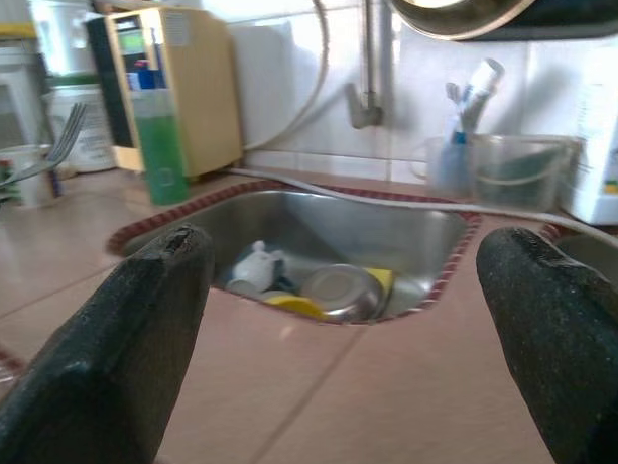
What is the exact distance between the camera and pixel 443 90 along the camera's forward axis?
0.580 metres

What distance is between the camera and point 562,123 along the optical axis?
1.700 ft

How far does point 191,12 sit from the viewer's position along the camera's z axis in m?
0.635

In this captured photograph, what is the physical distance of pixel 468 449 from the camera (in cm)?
20.7

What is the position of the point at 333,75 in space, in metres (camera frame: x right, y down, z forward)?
(0.040, -0.258, 0.661)

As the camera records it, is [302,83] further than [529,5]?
Yes

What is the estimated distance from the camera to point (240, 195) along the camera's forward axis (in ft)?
2.242

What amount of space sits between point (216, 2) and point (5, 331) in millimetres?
646

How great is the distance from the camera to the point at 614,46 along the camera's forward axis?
409 mm

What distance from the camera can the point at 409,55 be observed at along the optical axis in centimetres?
58.7

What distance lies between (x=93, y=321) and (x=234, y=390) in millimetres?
212

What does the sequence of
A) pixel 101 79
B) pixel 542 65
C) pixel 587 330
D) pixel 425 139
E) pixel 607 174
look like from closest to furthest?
pixel 587 330 < pixel 607 174 < pixel 542 65 < pixel 425 139 < pixel 101 79

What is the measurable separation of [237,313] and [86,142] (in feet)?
2.180

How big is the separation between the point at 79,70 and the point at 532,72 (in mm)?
789

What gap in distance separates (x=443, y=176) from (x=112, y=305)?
55.0cm

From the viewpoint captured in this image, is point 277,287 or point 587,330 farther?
point 277,287

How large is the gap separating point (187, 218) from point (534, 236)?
1.861 feet

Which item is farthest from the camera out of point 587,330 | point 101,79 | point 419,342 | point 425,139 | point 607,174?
point 101,79

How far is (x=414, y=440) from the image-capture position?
21.4 cm

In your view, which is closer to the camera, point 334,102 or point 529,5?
point 529,5

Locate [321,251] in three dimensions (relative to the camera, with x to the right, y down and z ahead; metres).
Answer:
(0.020, 0.032, 0.685)

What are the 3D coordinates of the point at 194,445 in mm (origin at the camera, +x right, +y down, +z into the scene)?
(-61, 114, 219)

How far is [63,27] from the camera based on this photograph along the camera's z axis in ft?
2.445
